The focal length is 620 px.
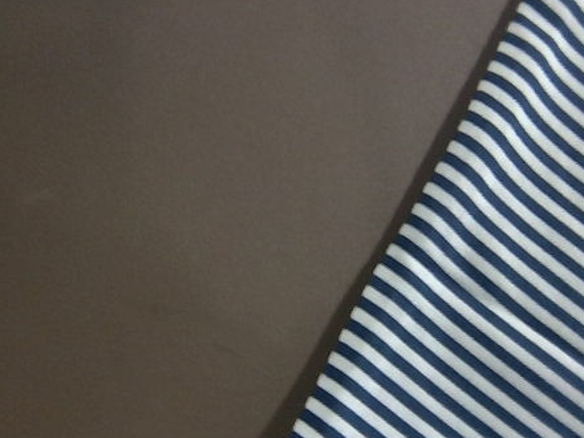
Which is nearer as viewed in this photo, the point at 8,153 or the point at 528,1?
the point at 8,153

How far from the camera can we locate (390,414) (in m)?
0.16

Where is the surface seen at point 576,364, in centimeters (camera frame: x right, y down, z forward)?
(7.7, 3.9, 17.2)

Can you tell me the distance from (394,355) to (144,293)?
0.223 ft

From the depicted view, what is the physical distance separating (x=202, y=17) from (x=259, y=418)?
108mm

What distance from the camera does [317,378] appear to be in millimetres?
162

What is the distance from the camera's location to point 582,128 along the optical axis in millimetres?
179

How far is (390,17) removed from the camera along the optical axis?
0.572 feet

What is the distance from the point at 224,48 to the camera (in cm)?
16.8

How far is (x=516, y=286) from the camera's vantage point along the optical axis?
0.17m

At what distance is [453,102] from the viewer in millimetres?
174

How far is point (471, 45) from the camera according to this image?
17.7 centimetres

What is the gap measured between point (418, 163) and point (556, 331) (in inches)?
2.31

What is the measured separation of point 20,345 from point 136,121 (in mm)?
66

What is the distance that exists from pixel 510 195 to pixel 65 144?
0.12 m

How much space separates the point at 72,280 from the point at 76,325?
0.039ft

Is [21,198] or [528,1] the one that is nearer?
[21,198]

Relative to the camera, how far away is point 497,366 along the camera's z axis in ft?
0.55

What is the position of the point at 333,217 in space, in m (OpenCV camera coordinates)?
(0.011, -0.001, 0.167)

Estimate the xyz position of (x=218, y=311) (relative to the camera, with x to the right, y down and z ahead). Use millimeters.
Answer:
(-19, 24, 161)
